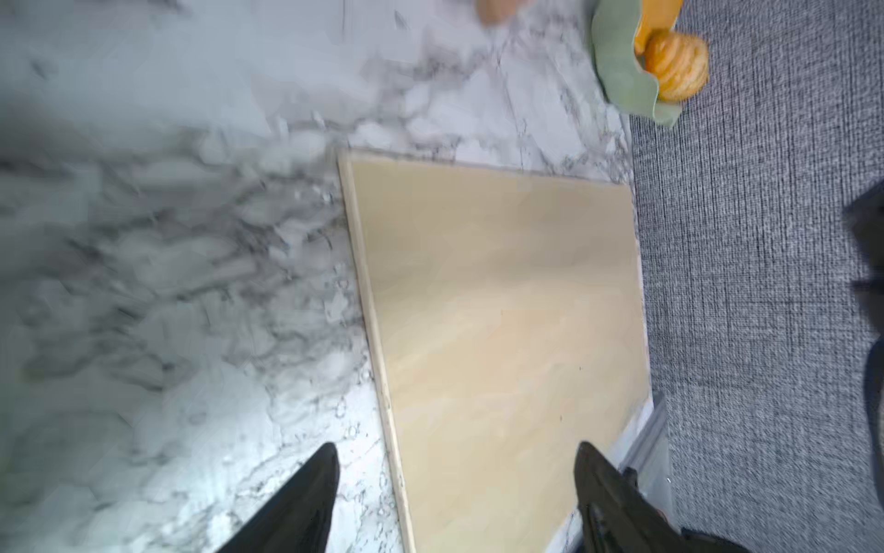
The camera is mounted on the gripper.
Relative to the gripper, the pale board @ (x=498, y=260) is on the right.
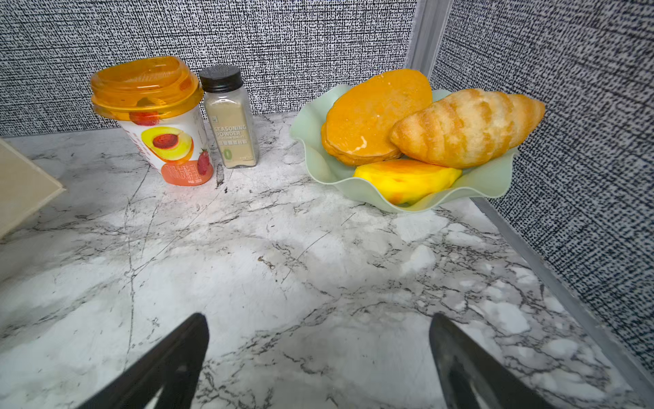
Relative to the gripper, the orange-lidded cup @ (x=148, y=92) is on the left.
